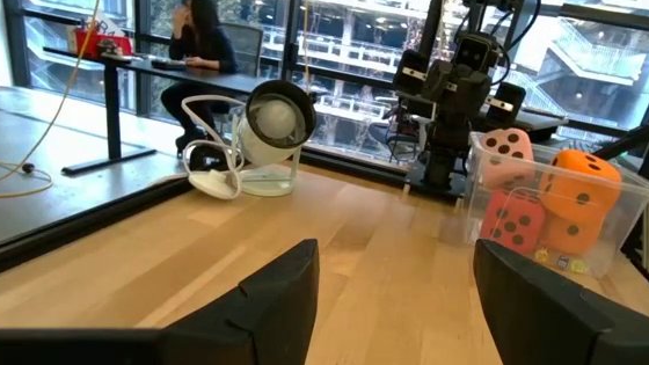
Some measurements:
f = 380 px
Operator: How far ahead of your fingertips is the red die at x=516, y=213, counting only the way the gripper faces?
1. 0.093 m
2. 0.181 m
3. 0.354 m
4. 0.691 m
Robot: 3
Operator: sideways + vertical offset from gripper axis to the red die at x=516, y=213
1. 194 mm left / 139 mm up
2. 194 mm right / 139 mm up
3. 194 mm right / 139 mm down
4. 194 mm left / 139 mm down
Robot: 3
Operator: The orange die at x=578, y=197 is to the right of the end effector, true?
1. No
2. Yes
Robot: 2
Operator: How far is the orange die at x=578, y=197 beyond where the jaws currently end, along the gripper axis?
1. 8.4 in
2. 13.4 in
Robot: 2
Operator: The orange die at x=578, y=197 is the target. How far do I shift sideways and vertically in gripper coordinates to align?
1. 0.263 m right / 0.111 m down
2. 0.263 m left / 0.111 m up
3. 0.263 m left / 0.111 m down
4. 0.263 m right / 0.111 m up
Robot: 1
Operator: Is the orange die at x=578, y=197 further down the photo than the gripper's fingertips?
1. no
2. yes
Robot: 1
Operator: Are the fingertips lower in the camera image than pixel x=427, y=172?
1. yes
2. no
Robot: 1
